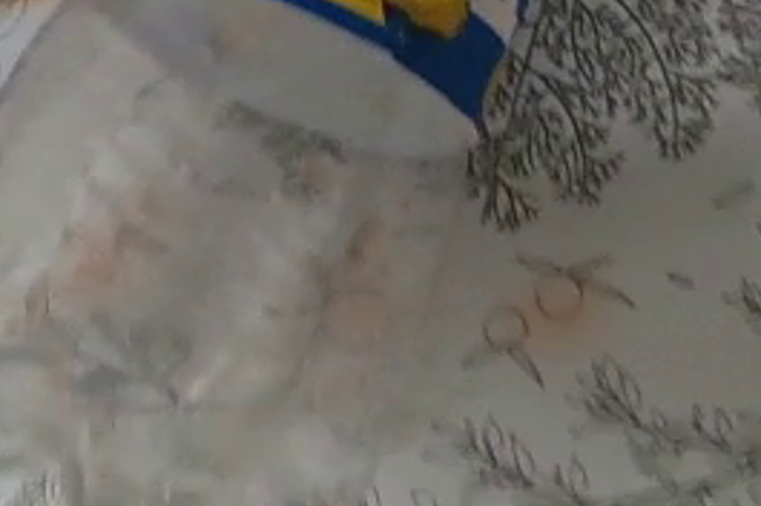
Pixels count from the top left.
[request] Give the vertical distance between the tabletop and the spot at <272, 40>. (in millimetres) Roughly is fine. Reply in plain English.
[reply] It's 58 mm up.
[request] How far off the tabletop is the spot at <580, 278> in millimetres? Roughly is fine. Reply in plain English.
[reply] Its height is 0 mm.
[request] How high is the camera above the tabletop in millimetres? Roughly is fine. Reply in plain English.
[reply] It's 167 mm up.
